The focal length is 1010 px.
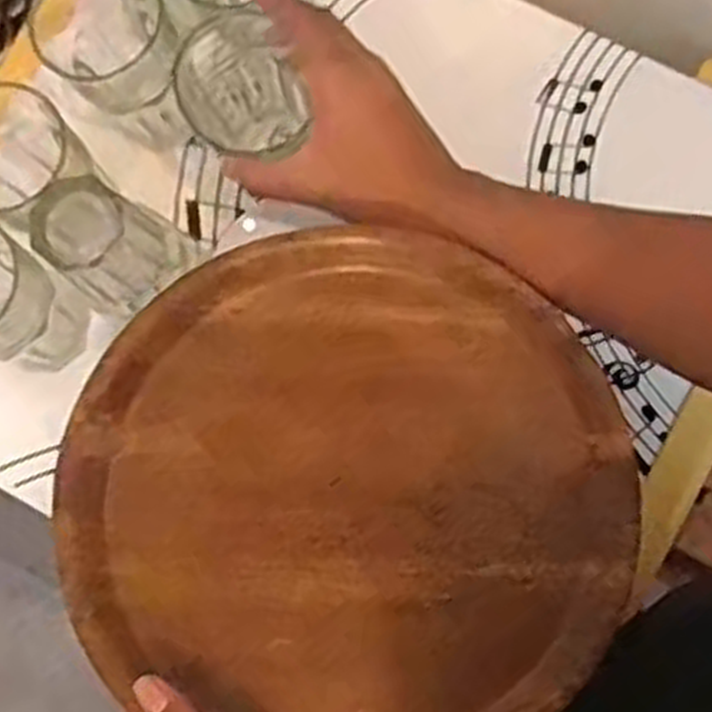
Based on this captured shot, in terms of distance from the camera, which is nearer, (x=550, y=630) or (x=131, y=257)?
(x=550, y=630)

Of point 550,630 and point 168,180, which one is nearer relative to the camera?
point 550,630

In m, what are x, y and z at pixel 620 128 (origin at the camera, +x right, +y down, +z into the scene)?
(0.195, -0.166, 0.734)

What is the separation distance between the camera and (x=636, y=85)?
74.3 centimetres

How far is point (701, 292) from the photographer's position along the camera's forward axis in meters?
0.493

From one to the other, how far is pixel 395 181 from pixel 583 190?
0.208 metres

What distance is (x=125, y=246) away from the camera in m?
0.684

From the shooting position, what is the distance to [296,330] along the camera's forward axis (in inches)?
21.64

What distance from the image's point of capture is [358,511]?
0.534 metres

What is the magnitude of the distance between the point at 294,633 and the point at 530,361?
7.51 inches

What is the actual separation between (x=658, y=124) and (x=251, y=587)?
44.4 cm

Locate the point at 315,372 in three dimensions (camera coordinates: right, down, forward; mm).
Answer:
(-21, 10, 547)

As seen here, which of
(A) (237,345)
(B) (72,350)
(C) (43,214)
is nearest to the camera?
(A) (237,345)

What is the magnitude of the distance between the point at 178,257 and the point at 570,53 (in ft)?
1.073

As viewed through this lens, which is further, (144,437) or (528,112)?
(528,112)

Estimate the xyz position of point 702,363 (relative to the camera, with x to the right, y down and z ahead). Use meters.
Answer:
(0.177, 0.004, 0.498)

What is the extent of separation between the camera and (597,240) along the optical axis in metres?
0.532

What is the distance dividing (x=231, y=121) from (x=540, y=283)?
11.03 inches

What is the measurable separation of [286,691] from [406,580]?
0.083 meters

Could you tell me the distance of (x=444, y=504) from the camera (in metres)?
0.530

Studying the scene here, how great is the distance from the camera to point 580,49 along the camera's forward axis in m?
0.762

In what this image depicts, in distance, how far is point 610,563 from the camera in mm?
511

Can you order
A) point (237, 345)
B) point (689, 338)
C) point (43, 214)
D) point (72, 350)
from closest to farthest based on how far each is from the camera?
1. point (689, 338)
2. point (237, 345)
3. point (43, 214)
4. point (72, 350)
